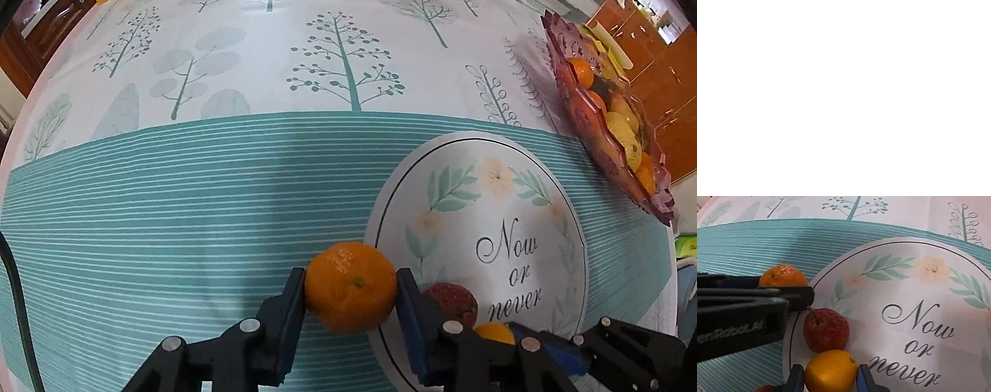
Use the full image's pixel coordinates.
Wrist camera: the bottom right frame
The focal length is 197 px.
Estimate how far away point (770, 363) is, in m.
0.159
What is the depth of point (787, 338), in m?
0.163
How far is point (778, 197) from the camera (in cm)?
26.8
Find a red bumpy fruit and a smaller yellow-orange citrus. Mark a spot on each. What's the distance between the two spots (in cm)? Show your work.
Red bumpy fruit: pixel (825, 329), depth ~ 12.8 cm
Smaller yellow-orange citrus: pixel (830, 373), depth ~ 10.8 cm
Offset across the image ~ 2.4 cm
Depth offset = 12.8 - 10.8 = 2.0 cm
Straight-line distance = sqrt(offset across the image**2 + depth offset**2) = sqrt(2.4**2 + 2.0**2) = 3.1 cm
